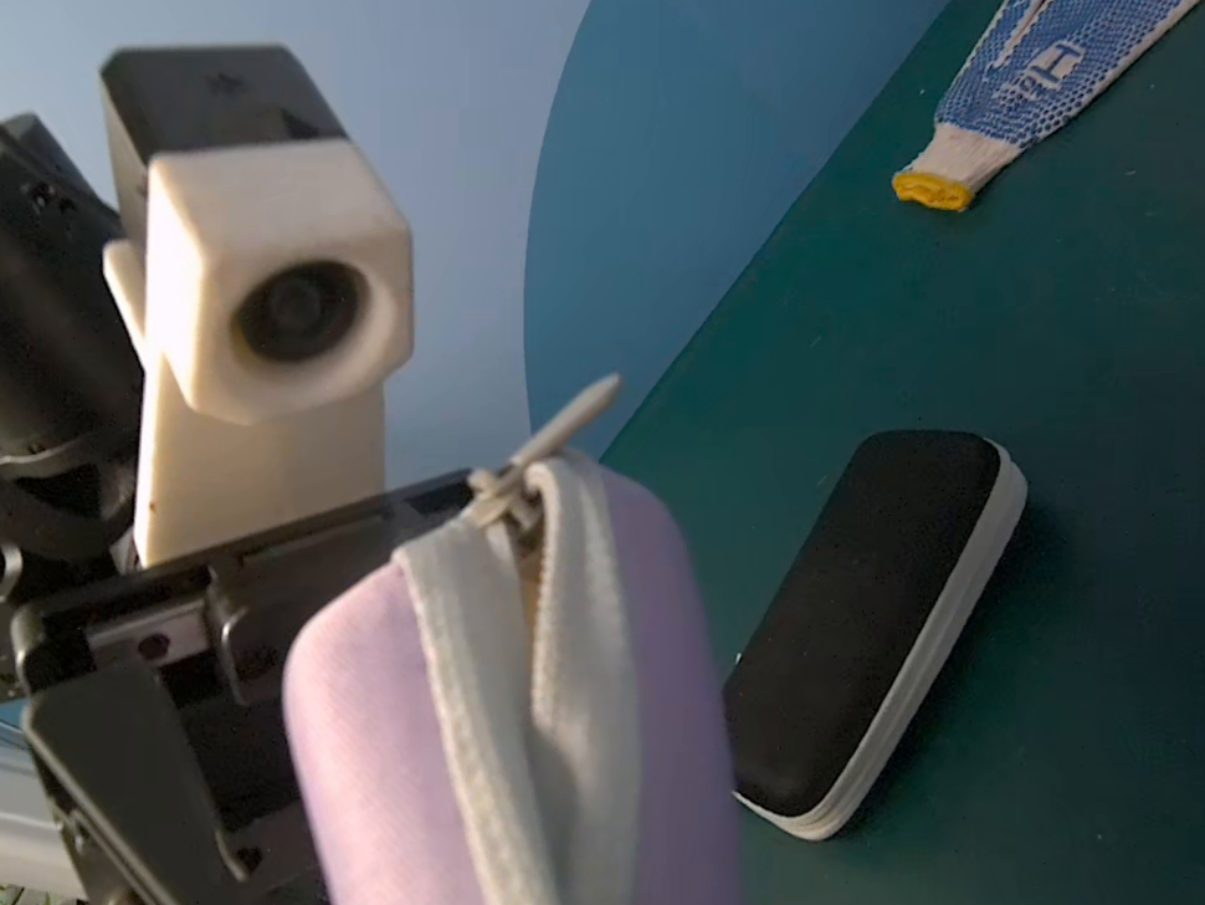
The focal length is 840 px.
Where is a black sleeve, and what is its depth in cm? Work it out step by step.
Location: (871, 633)
Edge pixels: (757, 813), (967, 432)
Size in the image = √((967 - 757)² + (813 - 432)²) = 435 px
True size ≈ 17.6 cm
Depth = focal length × true size / size in the image = 840 × 17.6 / 435 = 34.0 cm
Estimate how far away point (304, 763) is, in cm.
7.6
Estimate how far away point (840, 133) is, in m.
0.640
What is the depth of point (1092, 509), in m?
0.335
